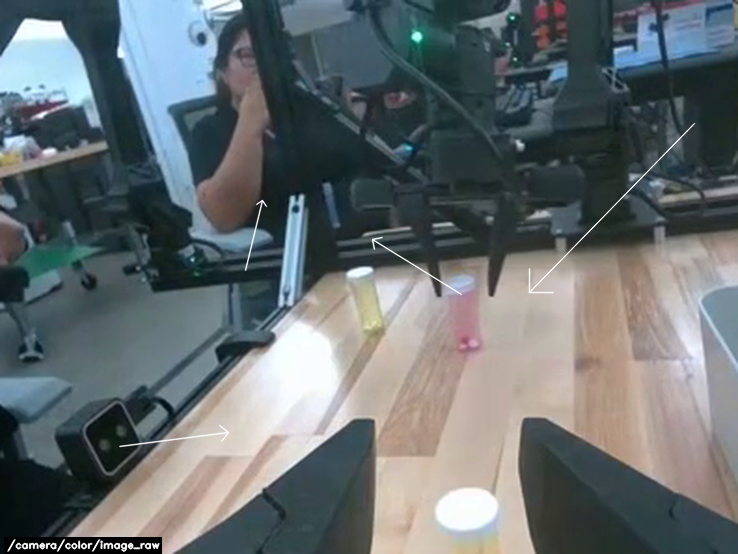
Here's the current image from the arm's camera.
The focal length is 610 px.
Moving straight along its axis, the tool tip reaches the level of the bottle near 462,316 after 15.8 in.
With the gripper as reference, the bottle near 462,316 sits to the right.
